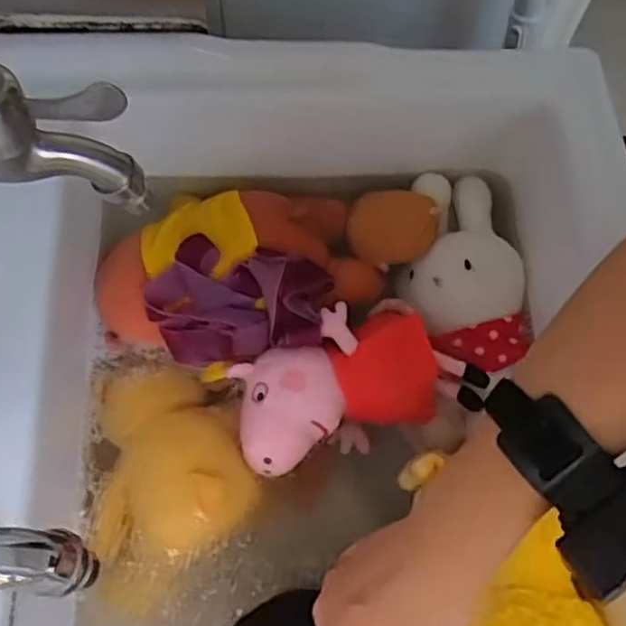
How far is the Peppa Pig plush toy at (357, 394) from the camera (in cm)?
53.0
